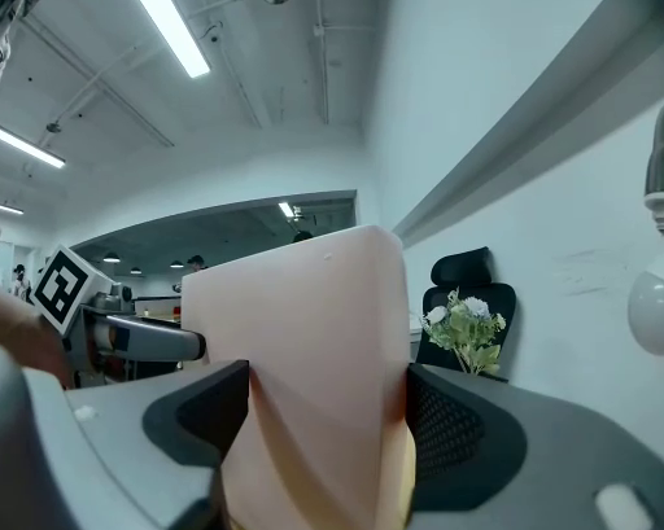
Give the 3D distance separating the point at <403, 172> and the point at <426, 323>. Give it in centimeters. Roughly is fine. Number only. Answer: 114
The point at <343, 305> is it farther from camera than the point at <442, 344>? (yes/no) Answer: No
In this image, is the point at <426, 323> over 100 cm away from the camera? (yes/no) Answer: No
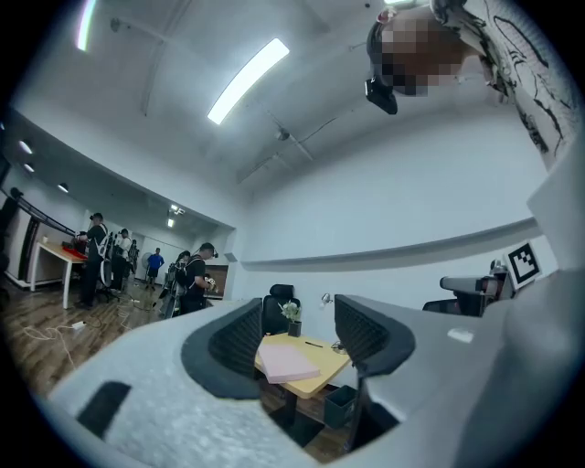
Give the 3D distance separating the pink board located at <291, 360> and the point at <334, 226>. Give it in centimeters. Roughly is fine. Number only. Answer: 125
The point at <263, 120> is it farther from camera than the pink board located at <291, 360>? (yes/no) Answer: Yes
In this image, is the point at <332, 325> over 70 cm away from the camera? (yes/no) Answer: Yes
